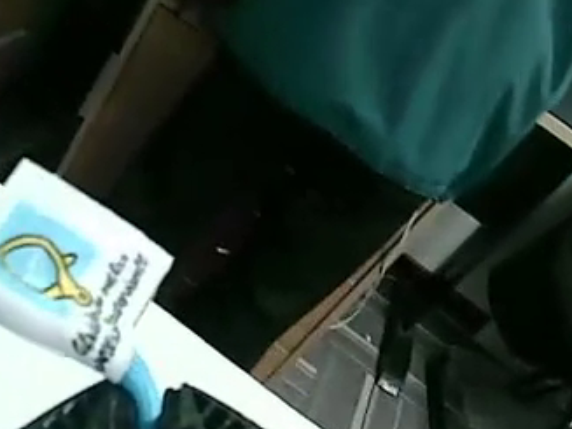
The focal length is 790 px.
Query: Depth of pixel (487,393) from the viewer? (Unit: millimeters) Leave out the unit.
Result: 2155
Query: Please compare pixel (219,161) and pixel (418,377) and say which is nearer to the camera.
Result: pixel (219,161)
Query: Please tell me the depth of pixel (422,170) as seen from the camera. (Unit: millimeters) Leave out the unit.
Result: 921
Query: Which has the larger depth value, pixel (39,393) or pixel (362,121)?
Result: pixel (362,121)
Query: If I'm looking through this camera, how far away is pixel (382,302)? (Unit: millimeters) Leave out the unit.
Result: 2252
Query: Can you measure pixel (422,170) to pixel (487,393)? (Unit: millimeters) Leave out the unit.
Result: 1396
